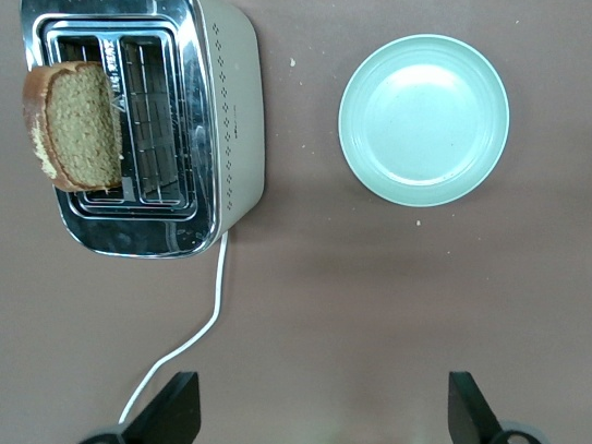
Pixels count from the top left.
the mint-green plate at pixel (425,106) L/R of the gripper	right
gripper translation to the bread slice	21.4 cm to the left, 12.7 cm up, 18.0 cm forward
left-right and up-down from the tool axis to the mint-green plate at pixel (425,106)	9.7 cm to the right, 16.8 cm up
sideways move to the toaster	13.1 cm to the left
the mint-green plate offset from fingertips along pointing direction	35.6 cm
